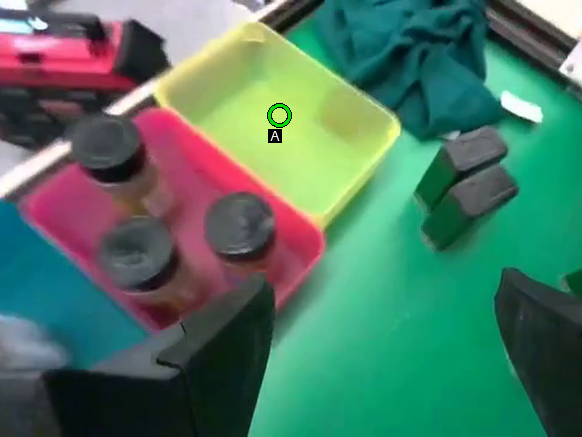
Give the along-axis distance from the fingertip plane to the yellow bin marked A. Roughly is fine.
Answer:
The remaining forward travel before the fingers are even with the yellow bin marked A is 13 in.
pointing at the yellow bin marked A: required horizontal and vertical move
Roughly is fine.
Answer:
The end effector points straight at the yellow bin marked A after shifting 3 in to the left and 1 in up.
